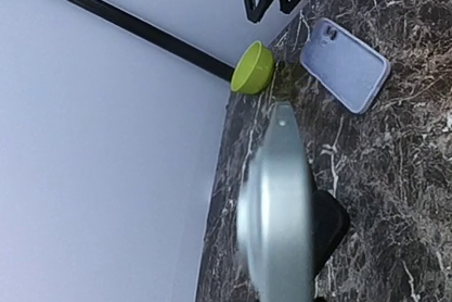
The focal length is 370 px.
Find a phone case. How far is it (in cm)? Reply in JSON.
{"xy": [347, 65], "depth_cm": 49.9}
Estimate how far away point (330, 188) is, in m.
0.429
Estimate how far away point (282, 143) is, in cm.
6.2
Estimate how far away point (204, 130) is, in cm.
87.3
